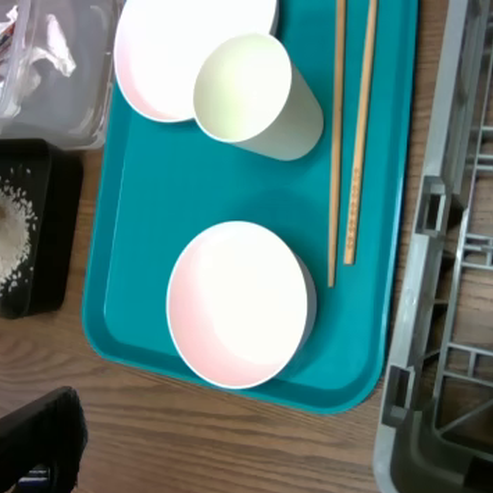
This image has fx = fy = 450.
Lining my fingers up with the teal tray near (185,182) takes a sideways move of 106 mm left.
The distance between the lens and the teal tray is 418 mm.
Measured left/right from the fingertips, the white bowl near (240,297) sits 47 mm left.
The fingertips would draw level with the white bowl near (240,297) after a forward move of 244 mm.
